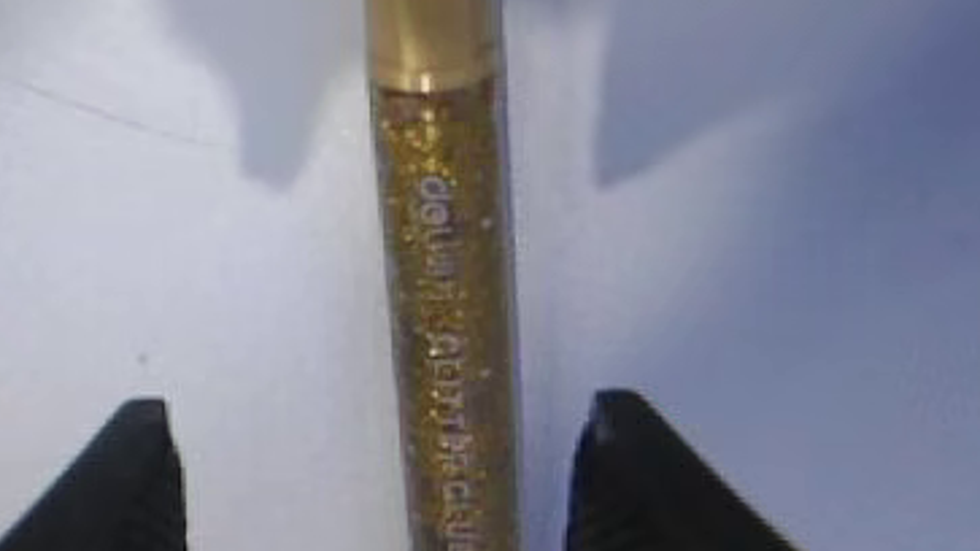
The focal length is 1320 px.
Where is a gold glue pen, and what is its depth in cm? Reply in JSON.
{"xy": [433, 290], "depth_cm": 14.7}
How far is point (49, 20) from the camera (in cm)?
14.7
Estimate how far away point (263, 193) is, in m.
0.156
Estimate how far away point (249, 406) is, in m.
0.171
